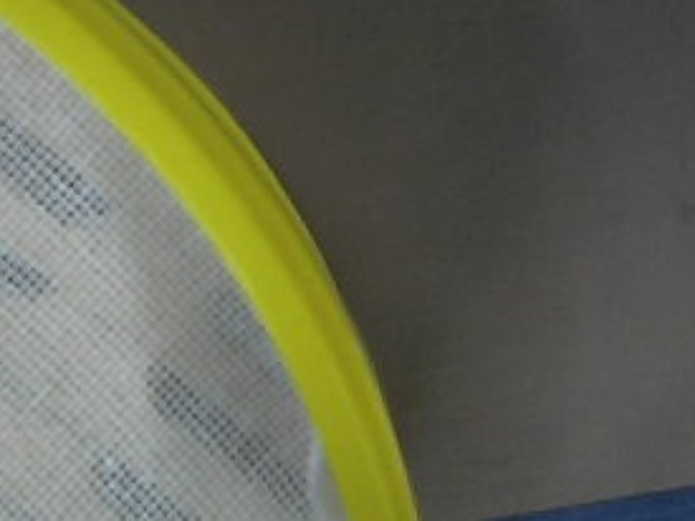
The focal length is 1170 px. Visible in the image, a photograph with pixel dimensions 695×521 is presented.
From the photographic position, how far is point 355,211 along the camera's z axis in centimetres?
24.6

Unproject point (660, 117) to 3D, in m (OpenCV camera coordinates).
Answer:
(0.067, -0.031, 0.250)

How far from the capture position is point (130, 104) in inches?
4.22

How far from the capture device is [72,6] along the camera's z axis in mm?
106

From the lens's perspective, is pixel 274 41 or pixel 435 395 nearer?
pixel 274 41

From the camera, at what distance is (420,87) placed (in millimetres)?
242

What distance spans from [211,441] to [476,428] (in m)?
0.119

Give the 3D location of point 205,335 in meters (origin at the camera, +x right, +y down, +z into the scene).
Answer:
(-0.018, 0.009, 0.148)

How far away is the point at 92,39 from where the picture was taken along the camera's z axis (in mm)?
106

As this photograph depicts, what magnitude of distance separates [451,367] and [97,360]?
12.0 cm

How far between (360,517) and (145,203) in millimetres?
48

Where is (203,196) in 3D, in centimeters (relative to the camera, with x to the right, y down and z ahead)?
(-1.4, -0.6, 11.0)

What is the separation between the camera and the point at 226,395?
150 mm

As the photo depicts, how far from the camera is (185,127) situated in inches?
4.27

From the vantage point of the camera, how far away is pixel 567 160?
0.250 metres

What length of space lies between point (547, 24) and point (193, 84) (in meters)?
0.141

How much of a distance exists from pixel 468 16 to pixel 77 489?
0.434ft

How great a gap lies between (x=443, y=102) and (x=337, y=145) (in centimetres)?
2.4

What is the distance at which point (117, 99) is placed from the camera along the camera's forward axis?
4.21 inches
